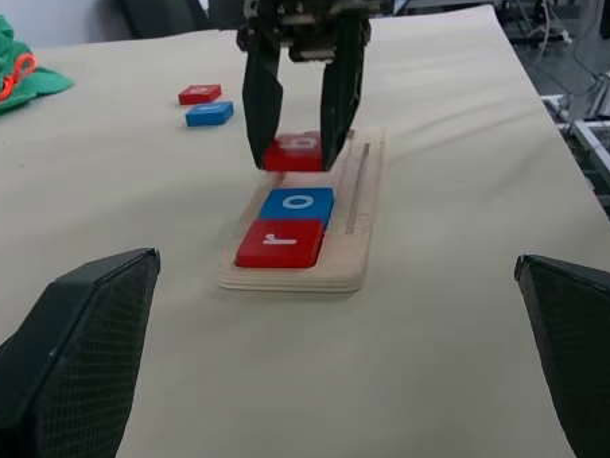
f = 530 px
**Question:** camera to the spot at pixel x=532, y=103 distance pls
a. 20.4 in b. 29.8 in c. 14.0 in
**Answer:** c

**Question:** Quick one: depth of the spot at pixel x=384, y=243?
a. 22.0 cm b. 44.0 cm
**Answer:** a

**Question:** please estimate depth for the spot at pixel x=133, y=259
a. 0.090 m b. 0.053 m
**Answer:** a

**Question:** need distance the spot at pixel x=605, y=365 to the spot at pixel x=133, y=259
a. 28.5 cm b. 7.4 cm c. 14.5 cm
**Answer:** b

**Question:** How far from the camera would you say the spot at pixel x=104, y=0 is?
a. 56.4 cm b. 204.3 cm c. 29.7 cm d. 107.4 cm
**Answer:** d

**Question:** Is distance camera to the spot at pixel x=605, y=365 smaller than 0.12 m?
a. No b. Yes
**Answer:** b

